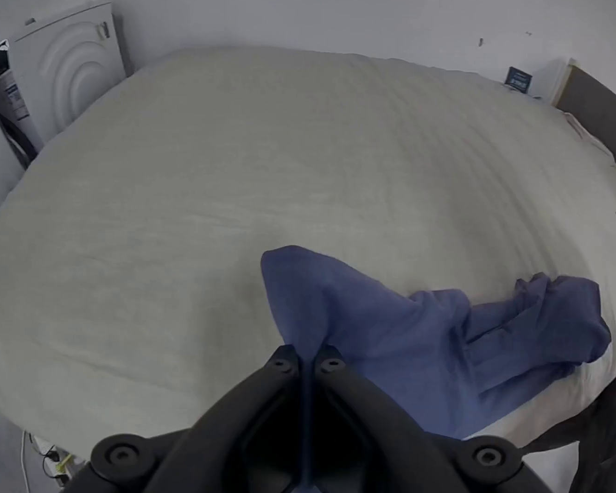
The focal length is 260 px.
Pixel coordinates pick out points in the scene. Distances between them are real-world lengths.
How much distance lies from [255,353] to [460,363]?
0.183m

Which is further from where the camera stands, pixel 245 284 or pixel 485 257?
pixel 485 257

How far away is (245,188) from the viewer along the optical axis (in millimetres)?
330

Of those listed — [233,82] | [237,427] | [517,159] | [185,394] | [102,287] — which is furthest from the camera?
[233,82]

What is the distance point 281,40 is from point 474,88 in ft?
2.558

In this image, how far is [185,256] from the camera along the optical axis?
26.8 centimetres

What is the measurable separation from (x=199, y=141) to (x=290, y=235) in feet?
0.807

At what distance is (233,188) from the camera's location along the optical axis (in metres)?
0.330

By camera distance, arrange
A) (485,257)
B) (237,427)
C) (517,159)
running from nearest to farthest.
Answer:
1. (237,427)
2. (485,257)
3. (517,159)

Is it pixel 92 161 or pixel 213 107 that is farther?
pixel 213 107

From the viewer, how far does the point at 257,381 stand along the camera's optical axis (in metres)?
0.082

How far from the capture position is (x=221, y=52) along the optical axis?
755 millimetres

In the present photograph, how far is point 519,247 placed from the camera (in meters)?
0.311

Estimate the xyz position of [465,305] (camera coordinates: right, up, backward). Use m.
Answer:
(0.156, -0.060, -0.229)

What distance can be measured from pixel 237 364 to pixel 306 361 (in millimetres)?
137

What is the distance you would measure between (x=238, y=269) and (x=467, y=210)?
32.4cm

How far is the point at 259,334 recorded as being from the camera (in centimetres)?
23.0

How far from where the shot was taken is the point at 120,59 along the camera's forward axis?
70.7 centimetres

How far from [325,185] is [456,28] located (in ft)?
3.702

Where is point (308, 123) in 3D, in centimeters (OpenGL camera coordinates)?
(0.1, 22.0, -43.5)

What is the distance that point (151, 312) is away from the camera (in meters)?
0.228

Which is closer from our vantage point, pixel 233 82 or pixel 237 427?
pixel 237 427

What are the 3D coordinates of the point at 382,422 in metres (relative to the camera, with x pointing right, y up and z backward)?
(0.020, -0.048, -0.060)
